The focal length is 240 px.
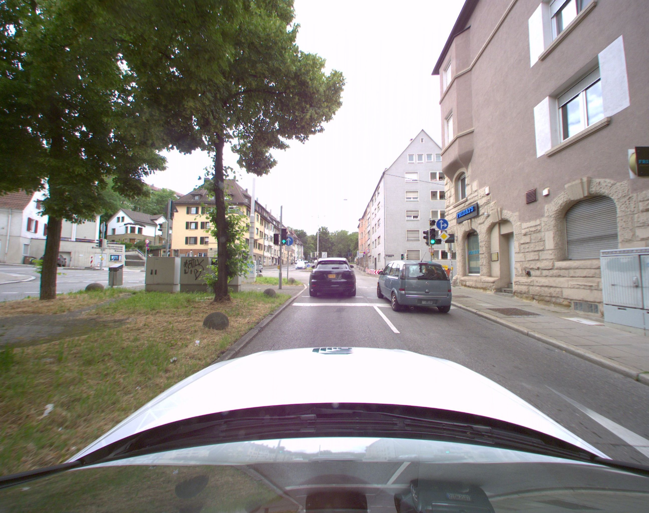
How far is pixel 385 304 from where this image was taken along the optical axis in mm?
8278

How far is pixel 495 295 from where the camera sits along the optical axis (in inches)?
382

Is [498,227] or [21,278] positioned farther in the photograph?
[21,278]

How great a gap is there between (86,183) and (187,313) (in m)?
4.07

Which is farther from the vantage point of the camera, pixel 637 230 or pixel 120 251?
pixel 120 251

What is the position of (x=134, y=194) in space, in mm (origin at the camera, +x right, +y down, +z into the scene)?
(-5672, -1756, 7079)

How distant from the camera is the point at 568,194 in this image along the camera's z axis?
23.3 feet

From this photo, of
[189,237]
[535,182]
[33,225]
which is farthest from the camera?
[189,237]

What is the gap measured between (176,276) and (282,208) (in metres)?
5.87

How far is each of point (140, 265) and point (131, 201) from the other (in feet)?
128

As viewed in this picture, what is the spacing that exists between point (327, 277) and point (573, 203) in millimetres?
8037

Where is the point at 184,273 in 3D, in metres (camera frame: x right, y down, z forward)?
(-5.71, 0.70, 9.57)

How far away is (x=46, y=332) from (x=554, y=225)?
12.7 meters

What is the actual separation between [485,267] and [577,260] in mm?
4300

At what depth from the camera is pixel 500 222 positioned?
10.4 meters

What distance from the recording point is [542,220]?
8007 mm

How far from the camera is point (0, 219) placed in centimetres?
2720

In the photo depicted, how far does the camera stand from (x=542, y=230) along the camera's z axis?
8.05 metres

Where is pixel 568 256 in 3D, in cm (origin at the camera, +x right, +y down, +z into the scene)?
(729, 4, 740)

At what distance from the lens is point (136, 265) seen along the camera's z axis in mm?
37278

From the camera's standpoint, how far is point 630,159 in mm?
5036

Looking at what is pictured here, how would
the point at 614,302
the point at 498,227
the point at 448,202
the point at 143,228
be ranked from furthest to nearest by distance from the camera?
the point at 143,228
the point at 448,202
the point at 498,227
the point at 614,302

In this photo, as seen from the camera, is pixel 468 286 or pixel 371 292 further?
pixel 468 286
